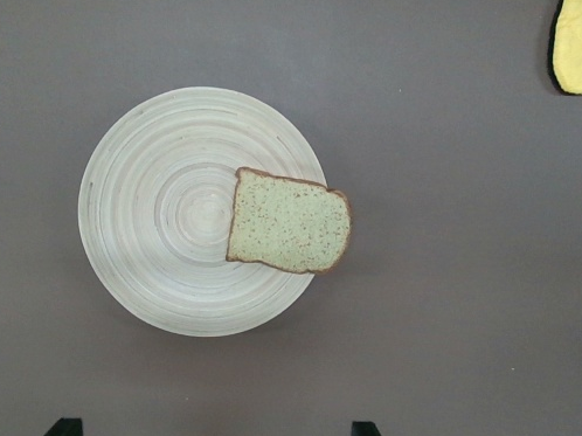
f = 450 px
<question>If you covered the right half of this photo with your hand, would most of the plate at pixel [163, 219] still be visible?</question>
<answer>yes</answer>
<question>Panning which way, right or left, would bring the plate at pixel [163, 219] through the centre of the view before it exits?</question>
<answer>left</answer>
